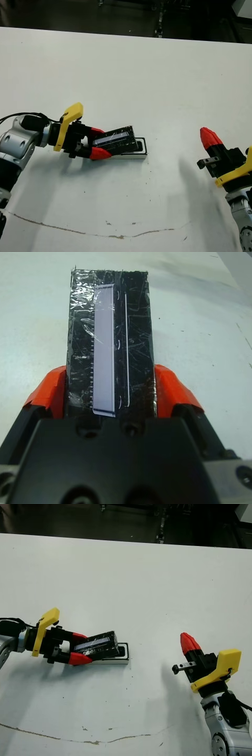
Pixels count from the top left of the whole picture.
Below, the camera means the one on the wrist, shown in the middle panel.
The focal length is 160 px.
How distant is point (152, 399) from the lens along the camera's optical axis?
0.347 feet

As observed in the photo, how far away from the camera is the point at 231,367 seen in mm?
180

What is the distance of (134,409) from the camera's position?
0.102 m

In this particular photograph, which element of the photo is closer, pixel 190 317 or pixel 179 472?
pixel 179 472

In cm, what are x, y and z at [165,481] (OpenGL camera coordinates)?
(1.1, -2.8, -4.3)

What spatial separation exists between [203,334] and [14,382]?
20.6 cm

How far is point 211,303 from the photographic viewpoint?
246 mm

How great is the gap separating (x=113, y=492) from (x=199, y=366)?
158 millimetres

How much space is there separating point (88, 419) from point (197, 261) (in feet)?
1.238

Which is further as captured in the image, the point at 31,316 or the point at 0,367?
the point at 31,316

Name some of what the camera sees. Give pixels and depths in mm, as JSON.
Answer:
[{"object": "lid", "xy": [108, 346], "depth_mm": 112}]

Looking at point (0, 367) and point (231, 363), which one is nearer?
point (0, 367)

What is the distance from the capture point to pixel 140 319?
121 mm

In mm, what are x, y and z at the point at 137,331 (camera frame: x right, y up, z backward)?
(8, 34, -118)

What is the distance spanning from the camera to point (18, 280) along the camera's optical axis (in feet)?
0.593

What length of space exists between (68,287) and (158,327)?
0.400 feet

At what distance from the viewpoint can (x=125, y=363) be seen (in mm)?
110

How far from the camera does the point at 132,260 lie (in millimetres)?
269
